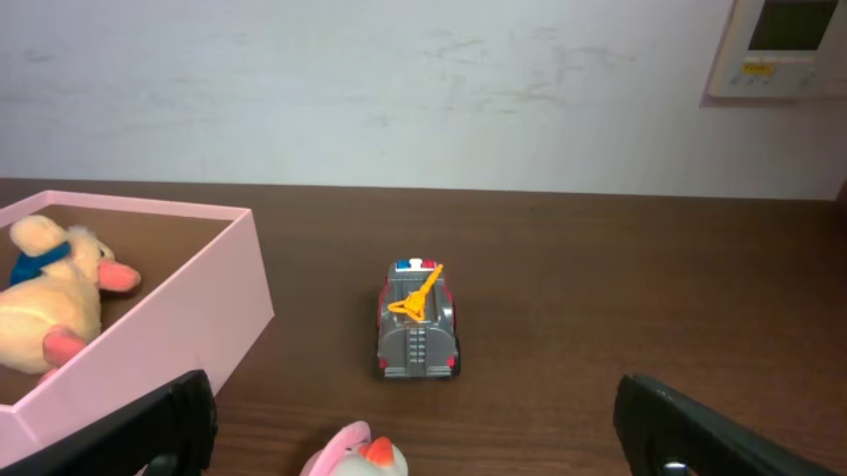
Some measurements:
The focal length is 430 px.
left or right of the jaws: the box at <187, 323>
left
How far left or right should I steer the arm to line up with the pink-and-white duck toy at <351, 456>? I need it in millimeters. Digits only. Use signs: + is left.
+36
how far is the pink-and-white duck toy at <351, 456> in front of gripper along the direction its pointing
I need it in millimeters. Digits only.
81
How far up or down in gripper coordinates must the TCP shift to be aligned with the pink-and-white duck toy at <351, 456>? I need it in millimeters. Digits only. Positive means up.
-124
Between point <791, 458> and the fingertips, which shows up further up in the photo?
the fingertips
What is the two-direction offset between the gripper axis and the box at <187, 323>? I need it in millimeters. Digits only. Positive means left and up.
[+142, -85]
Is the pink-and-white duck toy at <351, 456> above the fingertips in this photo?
no
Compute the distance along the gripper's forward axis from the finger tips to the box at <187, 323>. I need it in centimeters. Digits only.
14.1
